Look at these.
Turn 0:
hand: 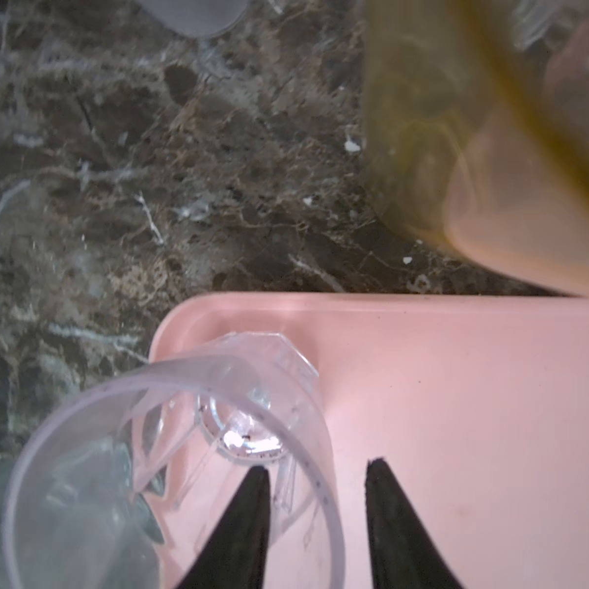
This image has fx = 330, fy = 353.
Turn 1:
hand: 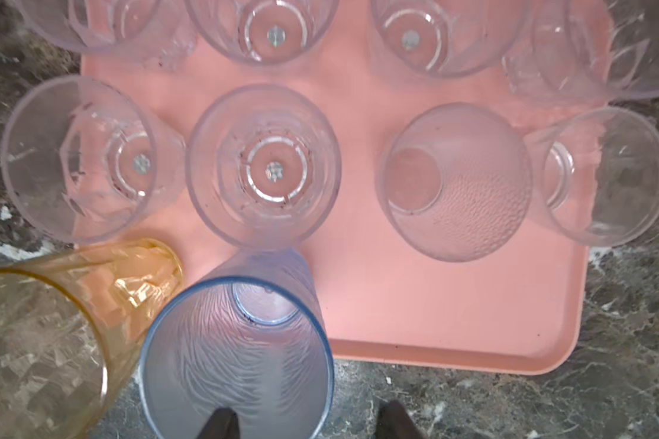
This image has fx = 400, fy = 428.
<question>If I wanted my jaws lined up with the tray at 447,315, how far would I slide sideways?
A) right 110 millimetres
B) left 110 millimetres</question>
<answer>A) right 110 millimetres</answer>
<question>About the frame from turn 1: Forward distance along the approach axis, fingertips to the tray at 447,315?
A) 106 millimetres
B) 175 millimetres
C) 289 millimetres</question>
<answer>B) 175 millimetres</answer>
